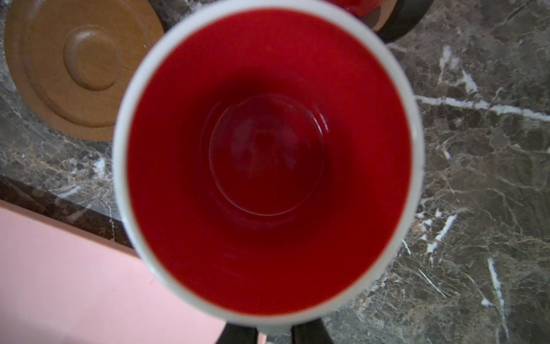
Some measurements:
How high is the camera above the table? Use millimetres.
The camera is at 158 millimetres.

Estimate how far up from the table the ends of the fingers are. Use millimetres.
The drop is 71 millimetres.

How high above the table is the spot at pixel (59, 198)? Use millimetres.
Its height is 0 millimetres.

